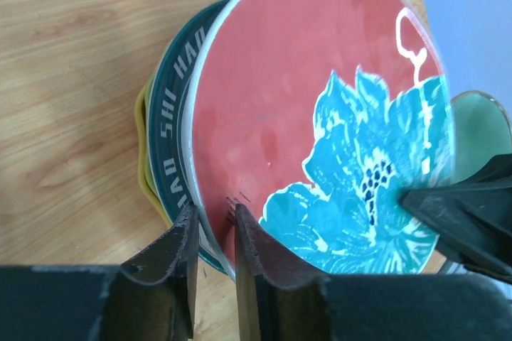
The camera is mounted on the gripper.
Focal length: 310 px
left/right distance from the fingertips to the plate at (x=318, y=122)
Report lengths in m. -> Right by 0.060 meters
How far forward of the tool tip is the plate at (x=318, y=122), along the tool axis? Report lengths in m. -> 0.063 meters
